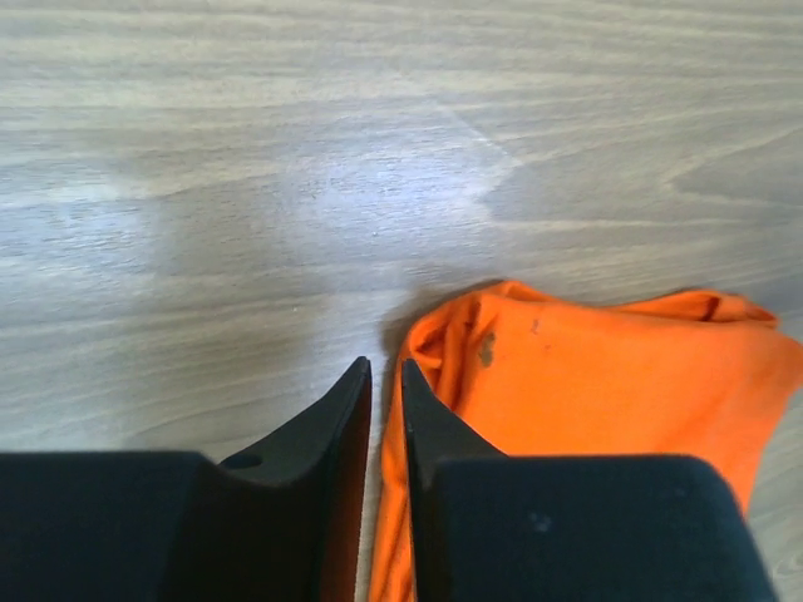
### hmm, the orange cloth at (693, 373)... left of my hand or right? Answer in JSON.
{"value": "right"}

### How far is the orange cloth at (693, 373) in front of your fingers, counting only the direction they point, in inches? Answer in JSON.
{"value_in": 2.0}

